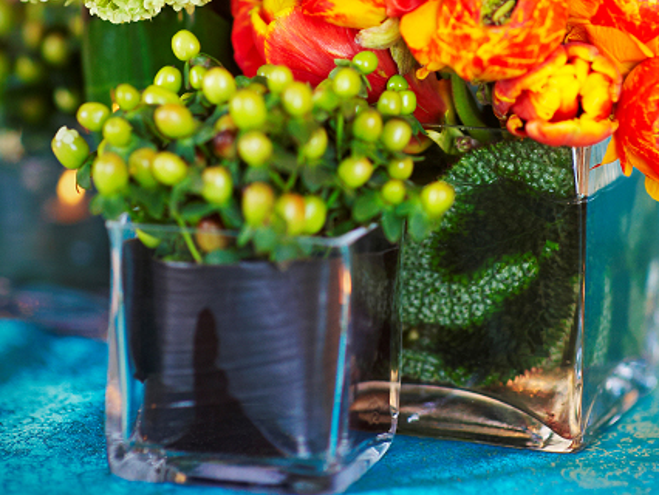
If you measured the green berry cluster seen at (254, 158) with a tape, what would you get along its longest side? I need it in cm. It's about 12.4 cm long.
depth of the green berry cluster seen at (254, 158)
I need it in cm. I'd estimate 46.8 cm.
